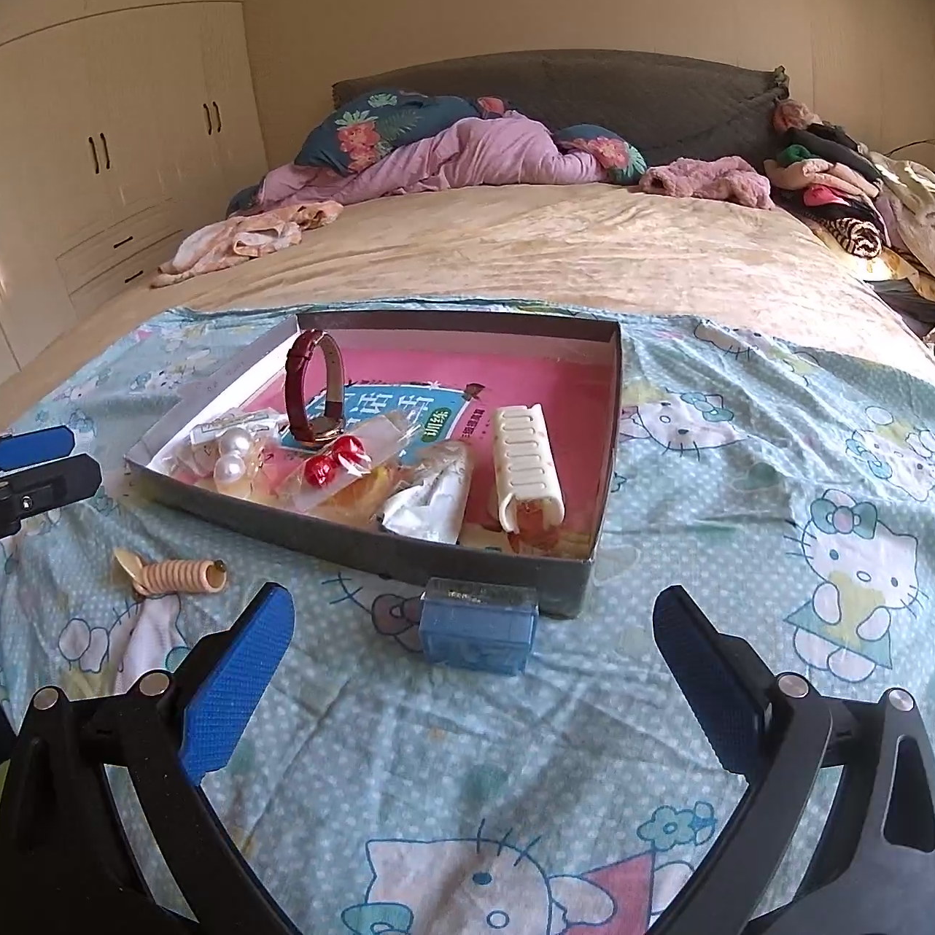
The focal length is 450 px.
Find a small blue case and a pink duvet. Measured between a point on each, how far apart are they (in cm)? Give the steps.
Small blue case: pixel (478, 626), depth ≈ 15.6 cm
Pink duvet: pixel (478, 152), depth ≈ 117.3 cm
Gap across the image ≈ 105.8 cm
Depth gap = 117.3 − 15.6 = 101.7 cm
Distance = √(gap across the image² + depth gap²) = √(105.8² + 101.7²) = 146.8 cm
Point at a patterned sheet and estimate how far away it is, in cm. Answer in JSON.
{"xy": [806, 498], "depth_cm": 19.7}
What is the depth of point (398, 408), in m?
0.305
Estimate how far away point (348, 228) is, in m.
0.921
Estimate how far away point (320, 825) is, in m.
0.124
